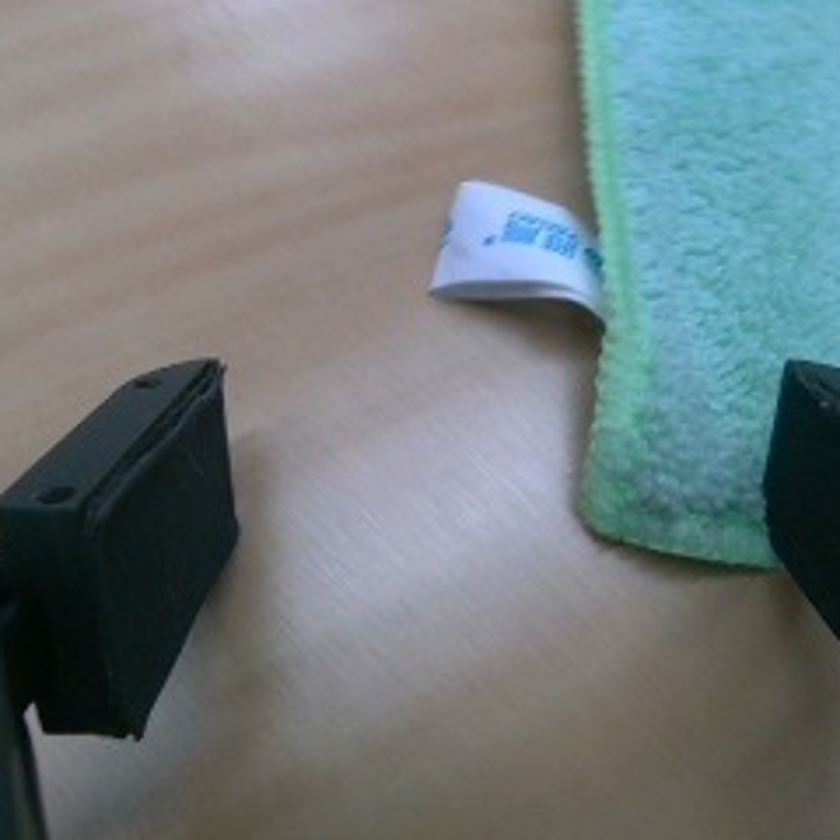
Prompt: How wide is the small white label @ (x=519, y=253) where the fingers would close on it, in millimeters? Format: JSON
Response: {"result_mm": 25}

